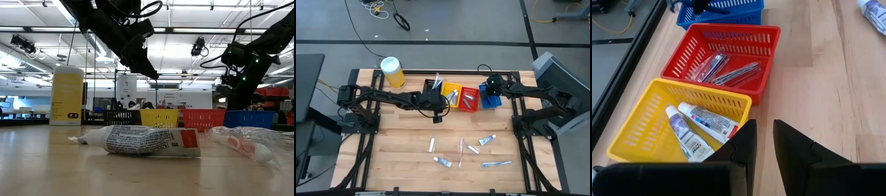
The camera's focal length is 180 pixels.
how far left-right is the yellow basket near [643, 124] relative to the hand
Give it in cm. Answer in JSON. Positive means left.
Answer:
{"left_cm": 15.7}
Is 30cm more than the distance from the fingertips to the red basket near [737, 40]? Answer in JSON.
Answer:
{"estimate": true}
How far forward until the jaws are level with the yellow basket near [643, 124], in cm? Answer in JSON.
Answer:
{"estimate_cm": 12.1}
